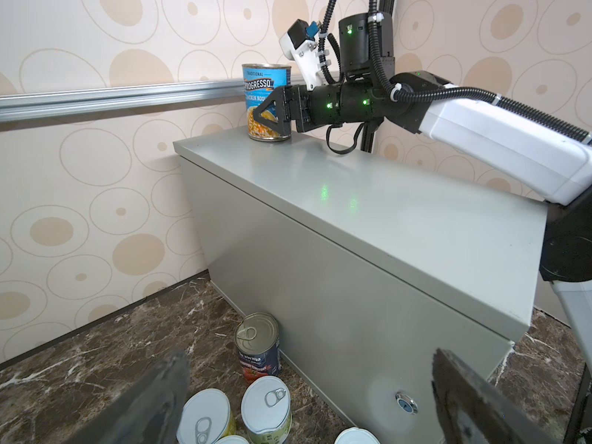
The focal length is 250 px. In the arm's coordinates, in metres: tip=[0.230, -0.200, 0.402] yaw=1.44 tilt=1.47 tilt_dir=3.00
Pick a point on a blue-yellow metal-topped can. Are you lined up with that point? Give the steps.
Blue-yellow metal-topped can: at (266, 83)
Spot straight below the gripper: below the image
Gap right in the image ≈ -0.066 m
Gap up in the image ≈ 0.406 m
Image right, in the arm's axes = (cos(yaw), sin(yaw)) = (cos(1.44), sin(1.44)) = (0.130, 0.991)
Image up, in the arm's axes = (-sin(yaw), cos(yaw)) = (-0.991, 0.130)
Move = gap right × image right + gap up × image up = -0.066 × (0.130, 0.991) + 0.406 × (-0.991, 0.130) = (-0.411, -0.013) m
Goal = tip + move = (0.230, -0.200) + (-0.411, -0.013) = (-0.181, -0.213) m
Length of the move = √((-0.411)² + (-0.013)²) = 0.411 m
Lined up (within 0.02 m)? 0.411 ≥ 0.02, so no
